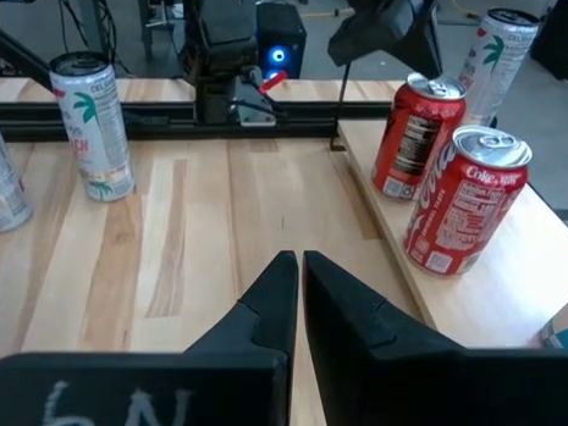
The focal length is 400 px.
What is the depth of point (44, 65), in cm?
47.9
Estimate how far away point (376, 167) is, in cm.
42.9
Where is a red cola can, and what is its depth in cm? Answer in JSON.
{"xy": [430, 106], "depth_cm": 34.8}
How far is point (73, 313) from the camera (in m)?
0.353
